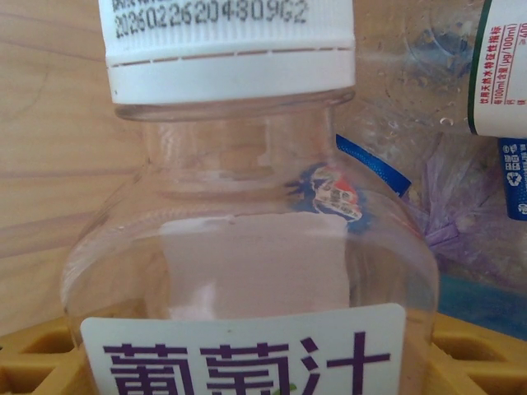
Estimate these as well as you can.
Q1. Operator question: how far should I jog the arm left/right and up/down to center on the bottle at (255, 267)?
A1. Shift 0.1 centimetres left and 4.0 centimetres up.

